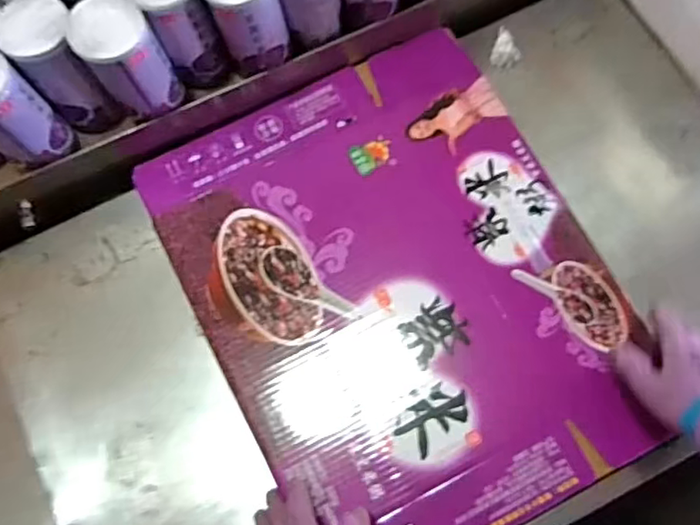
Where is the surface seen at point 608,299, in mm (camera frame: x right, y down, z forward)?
(254, 36, 567)

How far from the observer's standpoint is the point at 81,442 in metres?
0.581

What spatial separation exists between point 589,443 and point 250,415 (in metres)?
0.312

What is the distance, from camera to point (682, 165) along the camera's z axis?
63.8 cm

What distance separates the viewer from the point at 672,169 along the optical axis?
641 millimetres

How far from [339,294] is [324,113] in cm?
20.0

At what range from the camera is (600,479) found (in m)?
0.502

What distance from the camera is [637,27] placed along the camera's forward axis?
2.221 feet

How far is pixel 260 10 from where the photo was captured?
0.581 metres

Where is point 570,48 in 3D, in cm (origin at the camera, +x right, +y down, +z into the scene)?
(25.4, -24.3, 69.5)

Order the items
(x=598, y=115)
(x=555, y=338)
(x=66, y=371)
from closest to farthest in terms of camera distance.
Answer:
(x=555, y=338) < (x=66, y=371) < (x=598, y=115)

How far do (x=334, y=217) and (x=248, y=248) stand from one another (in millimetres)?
92

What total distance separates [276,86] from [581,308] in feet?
1.309

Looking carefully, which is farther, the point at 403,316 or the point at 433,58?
the point at 433,58

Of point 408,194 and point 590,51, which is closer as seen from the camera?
point 408,194

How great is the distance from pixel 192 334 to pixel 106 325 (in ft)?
0.309

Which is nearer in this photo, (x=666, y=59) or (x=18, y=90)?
(x=18, y=90)

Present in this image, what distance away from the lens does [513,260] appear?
1.928 ft

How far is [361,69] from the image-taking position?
2.232 feet

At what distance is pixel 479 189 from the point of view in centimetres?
62.0

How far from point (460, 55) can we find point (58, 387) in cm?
53.5

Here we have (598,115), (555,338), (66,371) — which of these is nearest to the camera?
(555,338)

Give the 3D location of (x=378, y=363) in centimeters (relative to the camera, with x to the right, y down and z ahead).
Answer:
(2.9, 9.7, 56.8)
